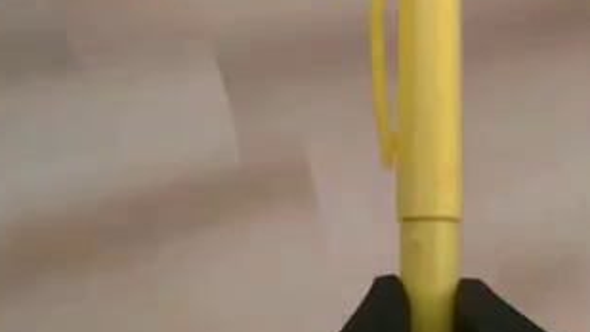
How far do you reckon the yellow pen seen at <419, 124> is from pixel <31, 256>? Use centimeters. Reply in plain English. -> The actual distance between the yellow pen seen at <419, 124> and pixel <31, 256> is close to 17.1 cm.
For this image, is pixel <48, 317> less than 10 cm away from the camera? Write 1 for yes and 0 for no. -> 0
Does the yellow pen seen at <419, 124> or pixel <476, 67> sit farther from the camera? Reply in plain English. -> Between the yellow pen seen at <419, 124> and pixel <476, 67>, the more distant from the lens is pixel <476, 67>.
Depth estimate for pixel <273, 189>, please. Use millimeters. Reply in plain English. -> From the lens, pixel <273, 189> is about 259 mm away.
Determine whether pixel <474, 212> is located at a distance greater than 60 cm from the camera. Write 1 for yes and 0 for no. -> 0
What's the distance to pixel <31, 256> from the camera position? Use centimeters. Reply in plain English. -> From the viewpoint of this photo, pixel <31, 256> is 22.6 cm away.
